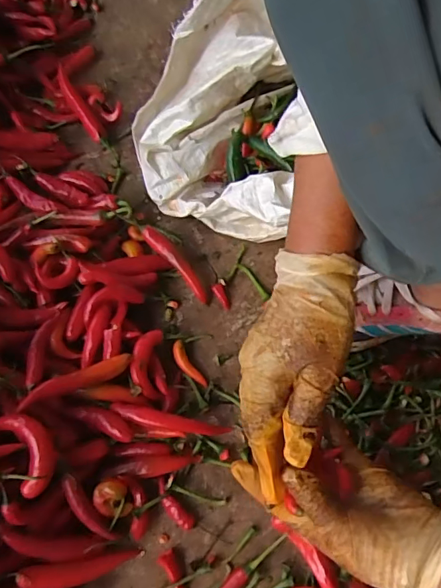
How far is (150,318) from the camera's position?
0.519 m

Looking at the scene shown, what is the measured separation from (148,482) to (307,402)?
0.216 m

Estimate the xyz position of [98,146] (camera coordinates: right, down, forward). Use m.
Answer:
(-0.150, -0.182, 0.592)

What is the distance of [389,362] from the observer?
18.74 inches

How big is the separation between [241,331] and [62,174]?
10.86 inches

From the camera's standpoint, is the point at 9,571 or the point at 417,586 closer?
the point at 417,586

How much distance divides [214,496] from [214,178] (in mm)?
335

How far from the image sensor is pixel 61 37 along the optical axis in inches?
24.22

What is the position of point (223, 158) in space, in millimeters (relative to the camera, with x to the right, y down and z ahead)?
(3, -154, 548)

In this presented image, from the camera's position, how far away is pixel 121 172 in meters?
0.579

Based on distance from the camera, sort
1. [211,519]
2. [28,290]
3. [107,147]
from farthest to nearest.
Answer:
[107,147] > [28,290] > [211,519]

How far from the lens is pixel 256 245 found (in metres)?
0.546

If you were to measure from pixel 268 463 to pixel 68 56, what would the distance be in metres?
0.547

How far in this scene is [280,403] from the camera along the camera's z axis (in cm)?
32.4

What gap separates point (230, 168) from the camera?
53.0 cm

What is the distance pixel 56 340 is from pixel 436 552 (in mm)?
362

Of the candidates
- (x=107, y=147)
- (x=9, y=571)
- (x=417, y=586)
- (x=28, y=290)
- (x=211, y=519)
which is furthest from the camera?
(x=107, y=147)

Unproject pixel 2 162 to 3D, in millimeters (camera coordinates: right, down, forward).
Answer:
(-249, -151, 549)

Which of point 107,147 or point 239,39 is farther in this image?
point 107,147

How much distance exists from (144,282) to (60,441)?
176 millimetres

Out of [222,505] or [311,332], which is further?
[222,505]

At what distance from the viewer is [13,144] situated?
1.829 ft

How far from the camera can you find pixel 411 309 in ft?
1.380
